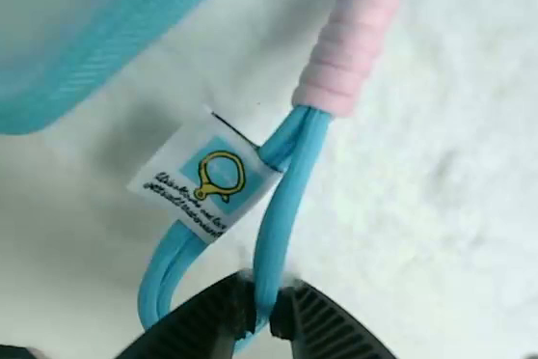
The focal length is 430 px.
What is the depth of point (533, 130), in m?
0.147
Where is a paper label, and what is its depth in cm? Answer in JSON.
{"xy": [209, 178], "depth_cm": 11.8}
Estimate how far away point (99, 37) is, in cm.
10.2
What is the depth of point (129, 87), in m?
0.128
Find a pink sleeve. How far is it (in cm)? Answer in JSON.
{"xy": [348, 51], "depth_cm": 10.2}
